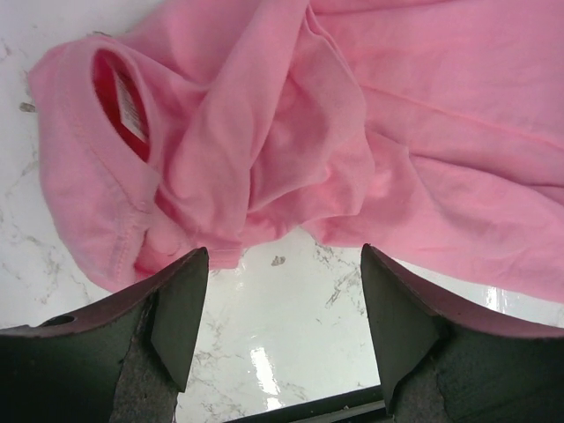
Does the spot at pixel (x=205, y=52) sit beyond the 50 cm mark from the camera?
No.
Does the spot at pixel (x=389, y=408) sit beyond the 5 cm mark from the camera?
Yes.
Does the spot at pixel (x=101, y=306) sit beyond the 20 cm mark from the camera?
No.
Does the spot at pixel (x=218, y=86) sit beyond the 7.8 cm mark from the camera?
Yes.
